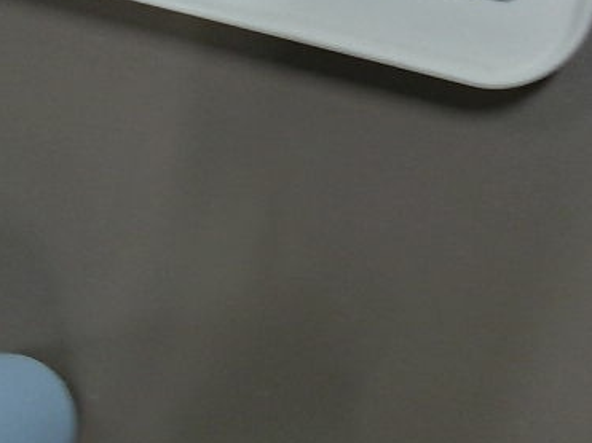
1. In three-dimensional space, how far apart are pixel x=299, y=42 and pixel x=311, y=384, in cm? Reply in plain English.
Taking depth into account, pixel x=299, y=42 and pixel x=311, y=384 are 13.4 cm apart.
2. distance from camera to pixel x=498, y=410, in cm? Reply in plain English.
Measured from the camera, pixel x=498, y=410 is 26.7 cm away.
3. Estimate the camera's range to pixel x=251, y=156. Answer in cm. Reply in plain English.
The camera is separated from pixel x=251, y=156 by 29.5 cm.
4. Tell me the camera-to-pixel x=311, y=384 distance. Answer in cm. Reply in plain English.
Measured from the camera, pixel x=311, y=384 is 28.4 cm away.
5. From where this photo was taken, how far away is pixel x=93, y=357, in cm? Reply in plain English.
From the lens, pixel x=93, y=357 is about 30.5 cm away.
